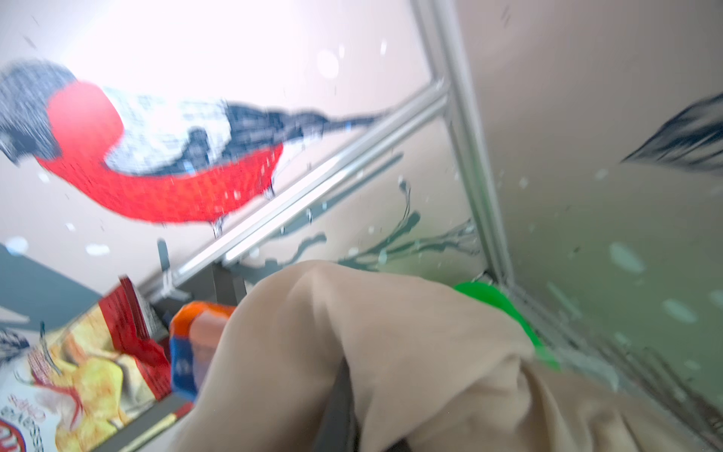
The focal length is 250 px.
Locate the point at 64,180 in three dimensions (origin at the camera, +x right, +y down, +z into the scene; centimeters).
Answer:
(-35.5, -4.7, 30.4)

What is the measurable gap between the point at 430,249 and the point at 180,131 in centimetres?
45.8

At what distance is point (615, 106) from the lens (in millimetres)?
201

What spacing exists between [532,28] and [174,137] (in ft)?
1.32

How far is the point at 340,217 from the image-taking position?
0.43 m

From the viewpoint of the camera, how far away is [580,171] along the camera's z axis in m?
0.26

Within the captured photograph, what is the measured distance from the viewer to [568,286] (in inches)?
16.12

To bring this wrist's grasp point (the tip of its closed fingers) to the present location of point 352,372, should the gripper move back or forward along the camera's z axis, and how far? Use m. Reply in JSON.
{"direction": "back", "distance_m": 0.021}

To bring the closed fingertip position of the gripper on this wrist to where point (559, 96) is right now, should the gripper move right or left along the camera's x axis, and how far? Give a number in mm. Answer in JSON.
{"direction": "right", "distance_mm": 189}

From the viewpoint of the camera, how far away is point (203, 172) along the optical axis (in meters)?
0.34

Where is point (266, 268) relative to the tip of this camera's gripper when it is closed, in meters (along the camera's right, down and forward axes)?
(-0.161, 0.024, 0.344)

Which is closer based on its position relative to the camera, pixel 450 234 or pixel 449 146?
pixel 449 146

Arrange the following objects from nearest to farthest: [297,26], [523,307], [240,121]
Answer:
[297,26] < [240,121] < [523,307]

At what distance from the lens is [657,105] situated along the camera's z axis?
17.7 centimetres

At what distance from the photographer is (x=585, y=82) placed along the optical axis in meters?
0.21

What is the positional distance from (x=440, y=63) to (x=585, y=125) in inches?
7.33

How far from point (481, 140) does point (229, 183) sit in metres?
0.38

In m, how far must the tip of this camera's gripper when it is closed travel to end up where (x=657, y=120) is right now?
0.26

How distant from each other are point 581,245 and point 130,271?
62.5 cm

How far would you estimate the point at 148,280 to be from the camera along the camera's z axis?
1.265 ft

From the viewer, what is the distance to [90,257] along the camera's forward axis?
348mm

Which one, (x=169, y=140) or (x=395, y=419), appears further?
(x=169, y=140)

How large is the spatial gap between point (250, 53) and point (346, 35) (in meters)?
0.12

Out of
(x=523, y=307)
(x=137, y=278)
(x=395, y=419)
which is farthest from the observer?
(x=523, y=307)

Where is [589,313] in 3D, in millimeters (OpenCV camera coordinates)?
(363, 136, 401)

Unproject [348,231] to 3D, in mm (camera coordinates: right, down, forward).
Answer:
(-20, 15, 454)

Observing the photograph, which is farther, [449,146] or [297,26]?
[449,146]
